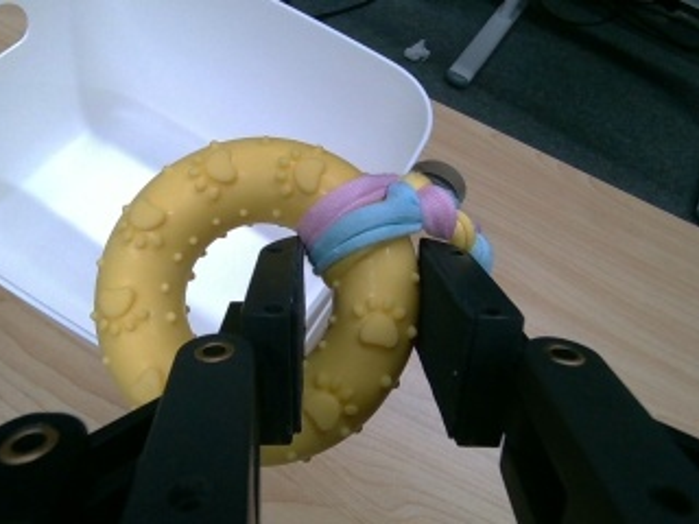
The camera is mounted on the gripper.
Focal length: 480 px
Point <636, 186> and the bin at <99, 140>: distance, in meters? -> 1.299 meters
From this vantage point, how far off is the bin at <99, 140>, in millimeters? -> 349 millimeters
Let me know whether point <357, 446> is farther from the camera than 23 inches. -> No
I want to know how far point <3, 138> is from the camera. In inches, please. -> 11.7 inches
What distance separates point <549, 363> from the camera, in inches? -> 2.7 inches
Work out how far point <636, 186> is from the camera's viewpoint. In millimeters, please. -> 1255 millimeters
